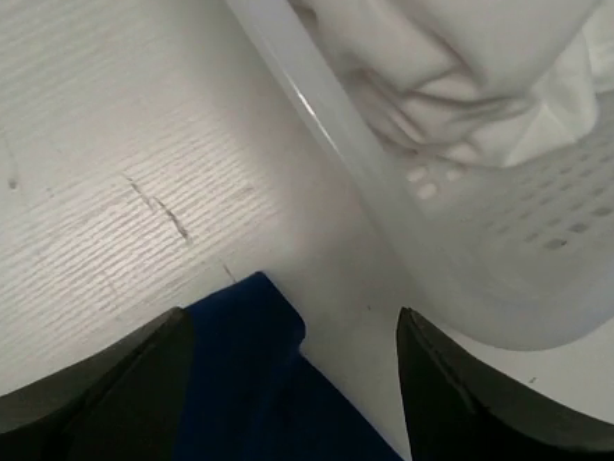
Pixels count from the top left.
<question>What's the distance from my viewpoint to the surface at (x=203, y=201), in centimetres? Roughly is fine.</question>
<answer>24 centimetres.</answer>
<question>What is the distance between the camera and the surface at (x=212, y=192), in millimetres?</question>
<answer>242 millimetres.</answer>
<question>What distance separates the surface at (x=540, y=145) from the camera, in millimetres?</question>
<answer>232 millimetres.</answer>
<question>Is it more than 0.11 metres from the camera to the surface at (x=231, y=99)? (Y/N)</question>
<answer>Y.</answer>
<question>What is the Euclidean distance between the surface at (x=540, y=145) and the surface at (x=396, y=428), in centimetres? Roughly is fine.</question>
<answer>14 centimetres.</answer>
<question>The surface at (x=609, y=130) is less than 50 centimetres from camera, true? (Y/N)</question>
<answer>Y.</answer>
